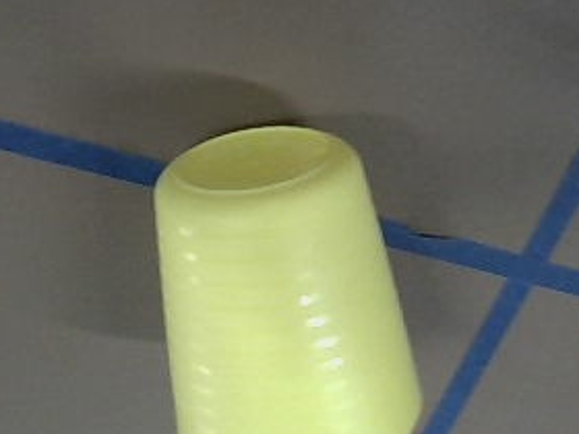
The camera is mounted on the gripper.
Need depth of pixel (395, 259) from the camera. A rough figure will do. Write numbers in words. Three hundred seventeen millimetres
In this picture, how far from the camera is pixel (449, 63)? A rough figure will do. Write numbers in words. Two hundred eighty-two millimetres
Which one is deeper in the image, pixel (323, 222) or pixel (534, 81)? Pixel (534, 81)
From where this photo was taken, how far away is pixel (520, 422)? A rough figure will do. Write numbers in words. Three hundred sixty-two millimetres
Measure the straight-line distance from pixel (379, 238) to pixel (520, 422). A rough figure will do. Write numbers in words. One hundred thirty-five millimetres
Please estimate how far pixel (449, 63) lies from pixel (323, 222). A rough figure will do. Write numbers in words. Seventy-one millimetres
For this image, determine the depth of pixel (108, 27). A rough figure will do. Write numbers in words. Two hundred sixty-seven millimetres
